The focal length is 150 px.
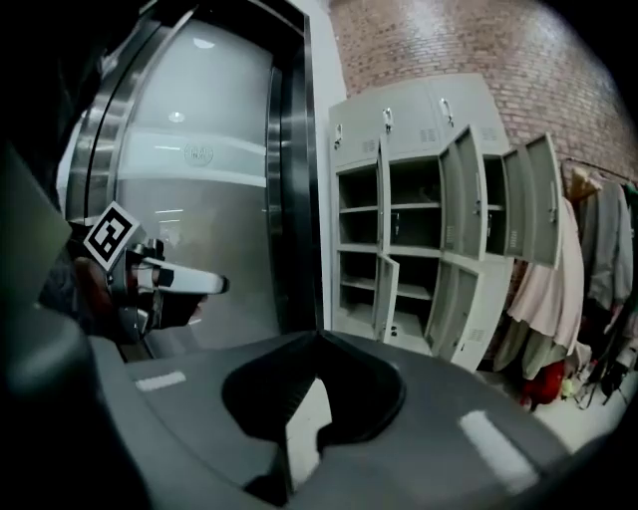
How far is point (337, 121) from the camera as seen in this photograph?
2.324 feet

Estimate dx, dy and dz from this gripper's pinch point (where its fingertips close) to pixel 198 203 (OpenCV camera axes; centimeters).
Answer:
(-50.1, -26.7, 40.8)

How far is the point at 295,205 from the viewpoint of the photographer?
0.769 m

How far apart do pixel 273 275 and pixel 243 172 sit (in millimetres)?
573

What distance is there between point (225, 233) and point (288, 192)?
0.390 metres

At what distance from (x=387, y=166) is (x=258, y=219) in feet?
2.095

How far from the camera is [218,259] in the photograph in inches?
24.12

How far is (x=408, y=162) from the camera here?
57.8 centimetres

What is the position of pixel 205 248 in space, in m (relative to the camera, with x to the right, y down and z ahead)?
(-0.494, -0.026, 0.562)

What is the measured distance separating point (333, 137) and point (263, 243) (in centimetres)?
72.9

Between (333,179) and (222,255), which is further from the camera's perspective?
(333,179)

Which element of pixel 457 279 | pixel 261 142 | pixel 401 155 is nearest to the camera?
pixel 457 279

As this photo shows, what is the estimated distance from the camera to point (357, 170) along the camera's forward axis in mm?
732

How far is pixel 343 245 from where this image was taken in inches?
33.49

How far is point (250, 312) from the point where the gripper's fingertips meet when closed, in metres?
0.799

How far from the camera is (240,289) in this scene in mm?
708

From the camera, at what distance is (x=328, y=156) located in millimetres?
785

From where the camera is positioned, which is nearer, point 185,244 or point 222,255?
point 185,244

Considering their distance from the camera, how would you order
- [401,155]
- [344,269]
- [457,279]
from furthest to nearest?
[344,269] > [401,155] > [457,279]

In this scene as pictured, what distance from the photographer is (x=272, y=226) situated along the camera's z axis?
0.809m

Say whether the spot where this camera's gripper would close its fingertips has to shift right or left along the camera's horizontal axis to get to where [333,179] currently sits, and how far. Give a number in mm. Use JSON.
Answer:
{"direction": "right", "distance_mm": 84}

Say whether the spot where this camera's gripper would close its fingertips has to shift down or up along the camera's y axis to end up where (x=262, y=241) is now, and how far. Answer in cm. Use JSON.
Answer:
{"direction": "up", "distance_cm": 12.4}

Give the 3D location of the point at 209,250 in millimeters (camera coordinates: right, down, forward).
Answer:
(-484, -18, 578)

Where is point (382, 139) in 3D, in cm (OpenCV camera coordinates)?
(21.0, -38.8, 41.6)

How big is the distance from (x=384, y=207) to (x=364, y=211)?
1.197 feet

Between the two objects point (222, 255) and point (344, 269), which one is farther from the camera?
point (344, 269)

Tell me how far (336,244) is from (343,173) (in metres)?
0.409
